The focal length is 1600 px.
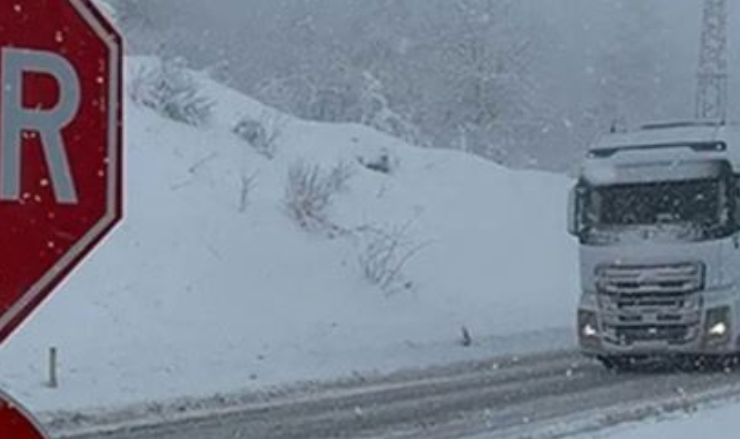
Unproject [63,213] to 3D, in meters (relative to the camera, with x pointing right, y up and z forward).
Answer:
(-0.46, 0.01, 2.40)

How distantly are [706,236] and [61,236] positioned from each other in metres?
21.6

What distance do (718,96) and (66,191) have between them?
91.5ft

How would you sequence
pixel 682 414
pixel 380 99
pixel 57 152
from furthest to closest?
1. pixel 380 99
2. pixel 682 414
3. pixel 57 152

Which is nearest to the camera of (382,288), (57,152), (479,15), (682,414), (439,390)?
(57,152)

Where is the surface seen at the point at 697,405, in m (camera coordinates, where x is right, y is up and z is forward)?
(3.68, -2.09, 18.27)

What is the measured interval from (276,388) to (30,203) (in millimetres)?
18789

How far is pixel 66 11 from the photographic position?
7.91 ft

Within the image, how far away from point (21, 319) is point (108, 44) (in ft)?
1.44

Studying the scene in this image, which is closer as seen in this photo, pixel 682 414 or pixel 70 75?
pixel 70 75

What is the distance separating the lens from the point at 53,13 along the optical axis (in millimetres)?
2396

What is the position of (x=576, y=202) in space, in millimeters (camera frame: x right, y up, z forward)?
(3097, 256, 24401)

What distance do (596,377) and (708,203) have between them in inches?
117

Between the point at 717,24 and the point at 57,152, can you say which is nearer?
the point at 57,152

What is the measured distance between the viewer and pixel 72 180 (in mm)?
2410

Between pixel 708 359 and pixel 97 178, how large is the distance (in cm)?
2497

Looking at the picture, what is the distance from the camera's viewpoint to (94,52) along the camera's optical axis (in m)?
2.43

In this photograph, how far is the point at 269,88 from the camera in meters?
58.1

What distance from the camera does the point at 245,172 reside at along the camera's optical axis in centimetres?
3465

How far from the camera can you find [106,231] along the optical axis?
249cm

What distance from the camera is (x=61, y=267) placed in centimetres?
240

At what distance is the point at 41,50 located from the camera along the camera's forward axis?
2.38 m

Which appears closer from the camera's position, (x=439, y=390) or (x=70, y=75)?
(x=70, y=75)
